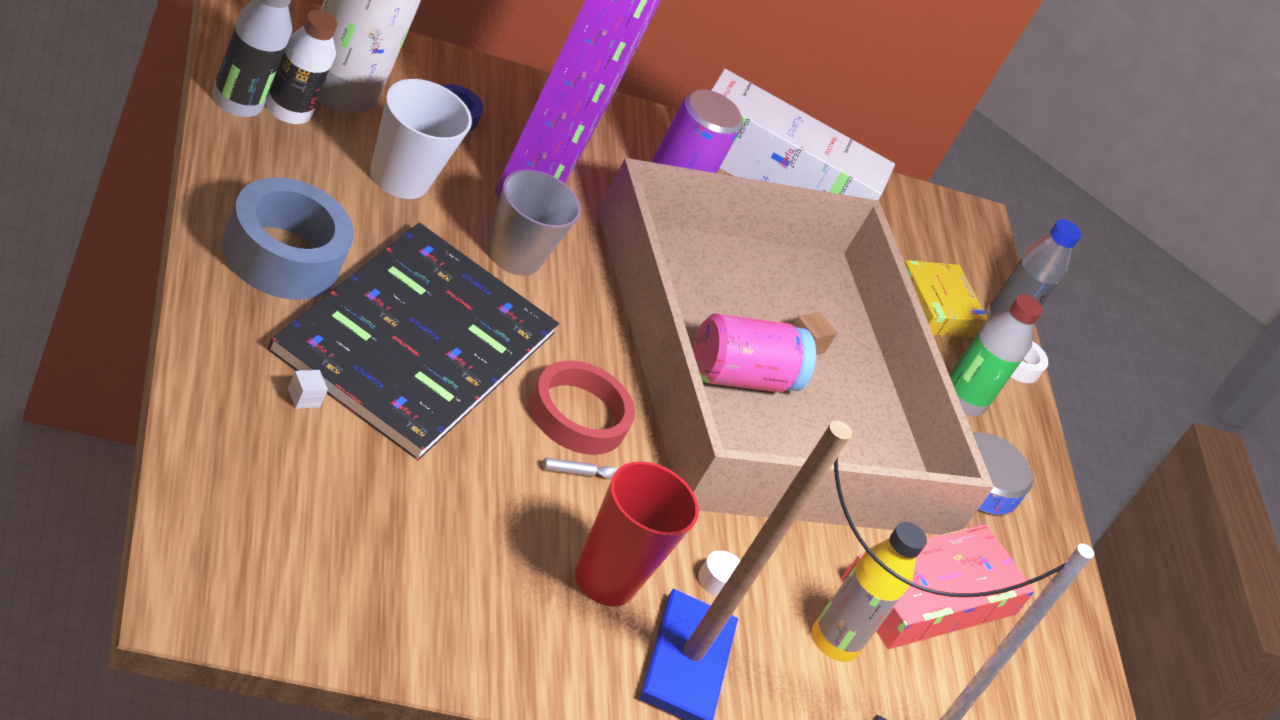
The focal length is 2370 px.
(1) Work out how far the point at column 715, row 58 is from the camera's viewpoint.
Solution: 2.85 m.
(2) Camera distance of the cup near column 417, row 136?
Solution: 2.27 m.
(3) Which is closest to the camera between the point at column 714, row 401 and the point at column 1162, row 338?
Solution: The point at column 714, row 401.
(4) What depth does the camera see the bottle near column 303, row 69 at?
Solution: 2.30 m.
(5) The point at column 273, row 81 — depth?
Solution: 2.34 m.
